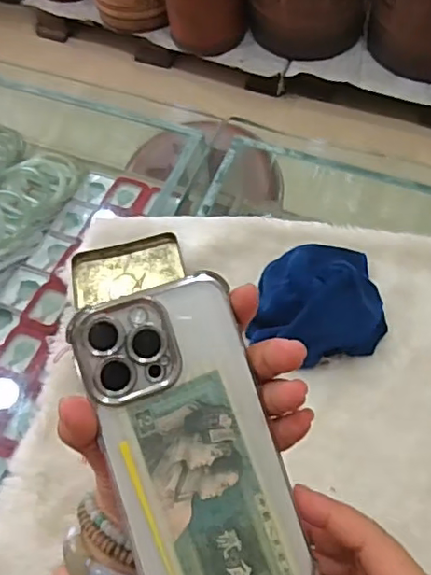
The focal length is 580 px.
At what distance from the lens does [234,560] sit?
0.922 feet

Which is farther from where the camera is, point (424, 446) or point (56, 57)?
point (56, 57)

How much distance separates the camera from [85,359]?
0.914 feet

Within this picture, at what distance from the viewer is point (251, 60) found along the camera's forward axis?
188.2 centimetres

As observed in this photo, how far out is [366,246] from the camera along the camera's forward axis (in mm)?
603

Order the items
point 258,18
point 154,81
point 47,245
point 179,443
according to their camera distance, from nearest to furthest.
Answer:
1. point 179,443
2. point 47,245
3. point 258,18
4. point 154,81

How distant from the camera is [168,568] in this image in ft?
0.90

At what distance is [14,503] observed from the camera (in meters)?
0.52

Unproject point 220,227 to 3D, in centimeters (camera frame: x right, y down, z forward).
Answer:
(0.6, -6.4, 61.6)

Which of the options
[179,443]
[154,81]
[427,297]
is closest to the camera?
[179,443]

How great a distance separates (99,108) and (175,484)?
0.60 meters

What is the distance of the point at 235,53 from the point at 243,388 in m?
1.81

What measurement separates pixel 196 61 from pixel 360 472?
179.7 centimetres

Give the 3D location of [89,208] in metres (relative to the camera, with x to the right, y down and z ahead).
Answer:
(-0.179, -0.113, 0.832)

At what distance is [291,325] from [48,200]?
0.42 meters

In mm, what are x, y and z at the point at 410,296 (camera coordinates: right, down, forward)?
(194, 9, 572)

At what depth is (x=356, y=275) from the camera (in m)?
0.54

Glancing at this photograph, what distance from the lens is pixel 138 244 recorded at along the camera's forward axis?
0.62m

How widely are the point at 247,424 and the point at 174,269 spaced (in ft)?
1.07

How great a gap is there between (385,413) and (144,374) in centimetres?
31.2

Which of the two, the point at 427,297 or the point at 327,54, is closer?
the point at 427,297

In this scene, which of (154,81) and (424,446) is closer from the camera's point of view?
(424,446)

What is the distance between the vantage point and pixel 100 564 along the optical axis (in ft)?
1.10
